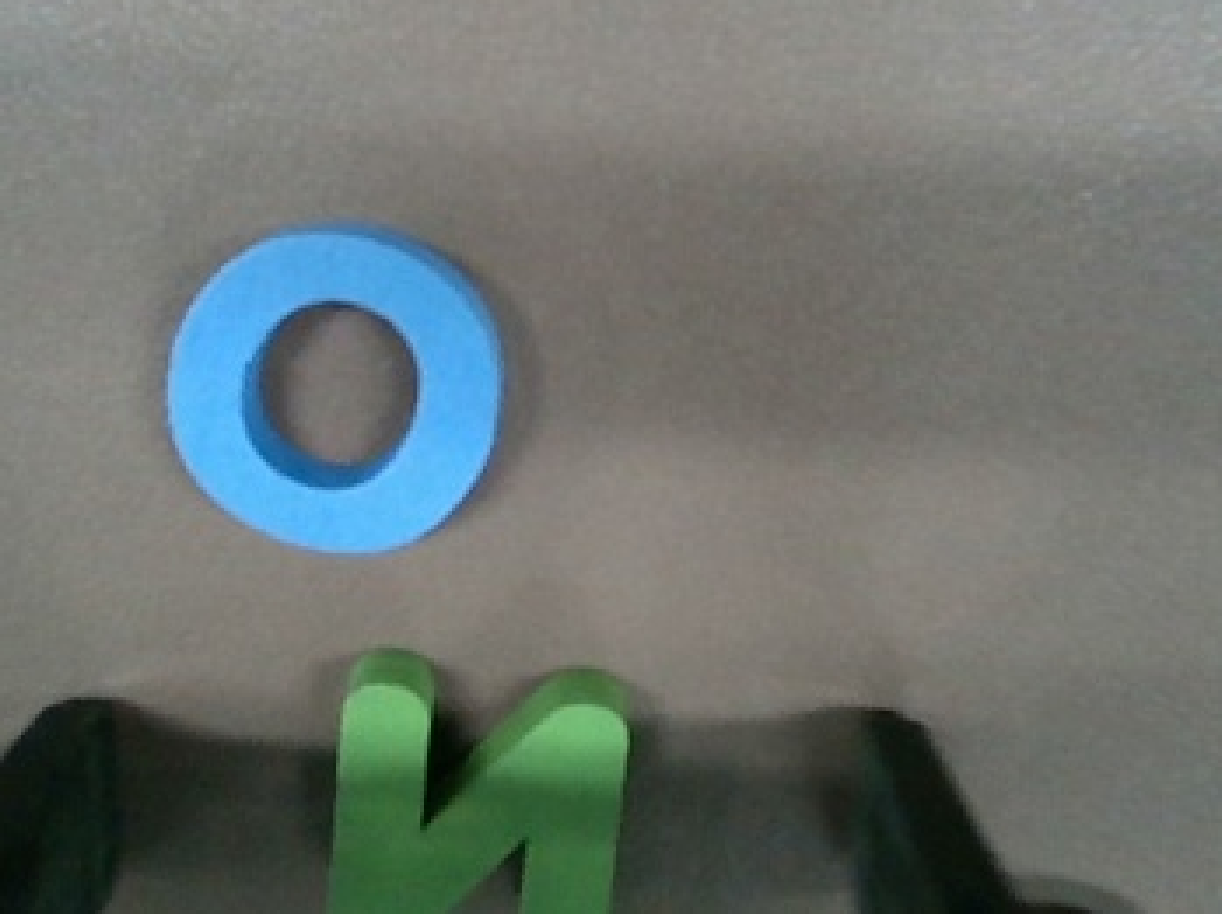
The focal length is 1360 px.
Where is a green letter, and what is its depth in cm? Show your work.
Position in the image: (540, 786)
Edges: (336, 803), (619, 830)
Span in pixels = sqrt((619 - 336)^2 + (830 - 803)^2) = 284 px
Actual span ≈ 2.9 cm
Depth = focal length * actual span / span in pixels = 1360 * 2.9 / 284 = 13.9 cm
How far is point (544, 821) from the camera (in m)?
0.139
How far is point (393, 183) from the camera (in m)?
0.137
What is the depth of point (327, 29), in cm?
13.5
